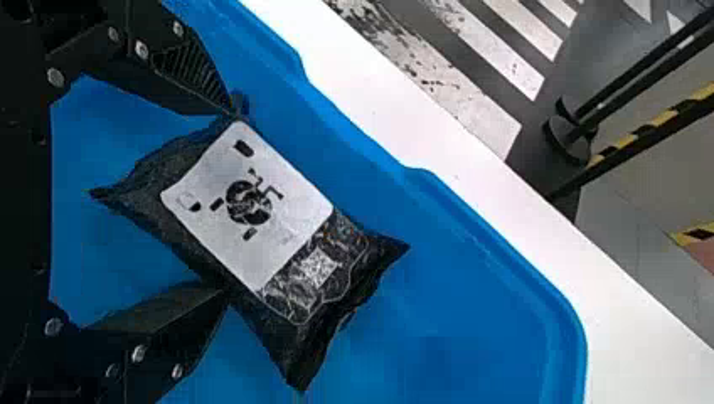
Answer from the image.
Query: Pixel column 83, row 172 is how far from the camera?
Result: approximately 0.196 meters
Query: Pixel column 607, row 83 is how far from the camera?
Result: approximately 2.954 meters
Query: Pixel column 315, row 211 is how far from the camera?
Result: approximately 0.181 meters
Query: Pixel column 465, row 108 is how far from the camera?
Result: approximately 1.817 meters
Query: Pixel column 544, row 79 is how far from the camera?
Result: approximately 2.425 meters
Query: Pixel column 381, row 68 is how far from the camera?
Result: approximately 0.344 meters
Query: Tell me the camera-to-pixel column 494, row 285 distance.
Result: approximately 0.189 meters
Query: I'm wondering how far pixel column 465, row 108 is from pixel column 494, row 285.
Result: approximately 1.767 meters
